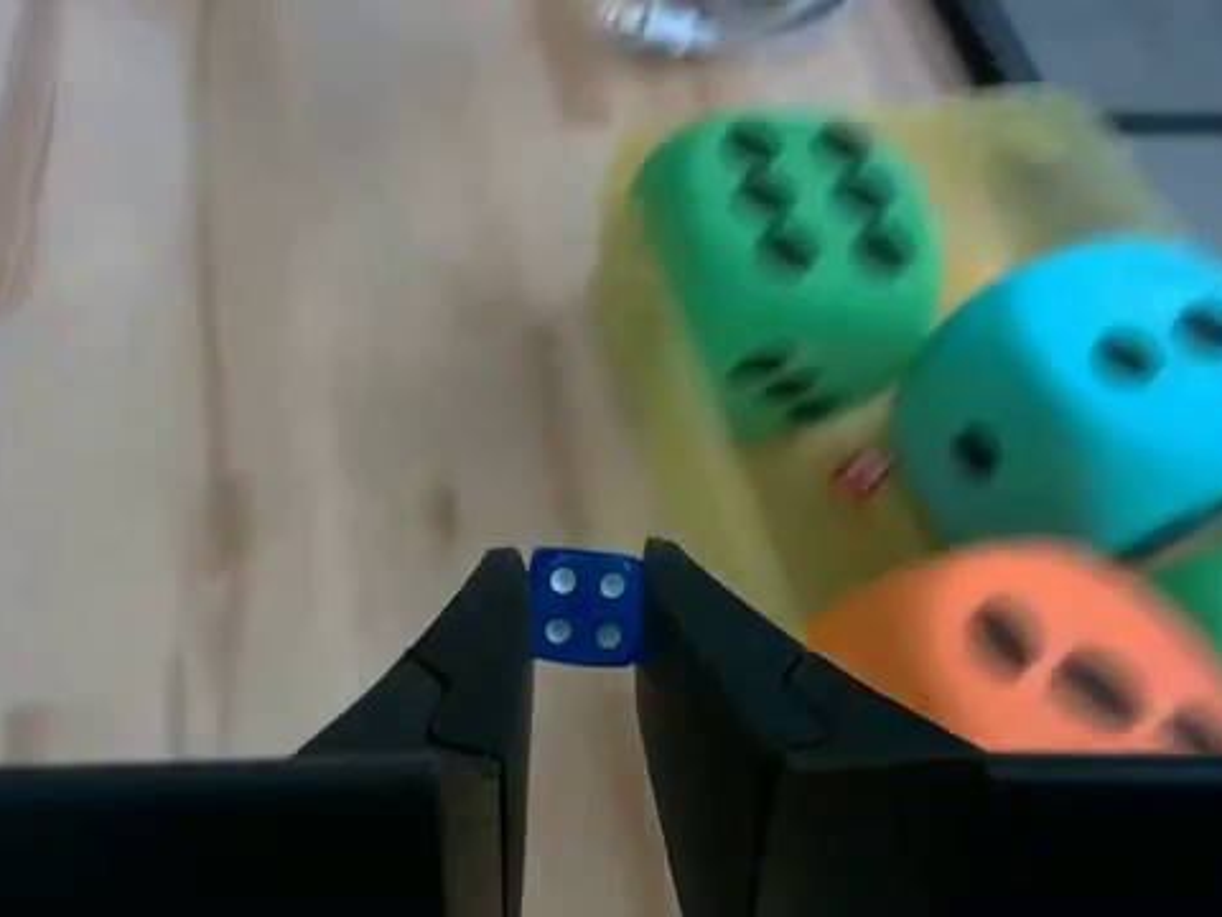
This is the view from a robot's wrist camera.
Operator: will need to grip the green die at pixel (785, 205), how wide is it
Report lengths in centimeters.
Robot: approx. 8.0 cm
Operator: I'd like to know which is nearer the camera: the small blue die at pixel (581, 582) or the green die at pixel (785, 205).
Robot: the small blue die
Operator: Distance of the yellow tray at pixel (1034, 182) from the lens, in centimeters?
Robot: approx. 30.4 cm
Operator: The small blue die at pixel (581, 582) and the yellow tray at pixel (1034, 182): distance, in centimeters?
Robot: approx. 29.6 cm
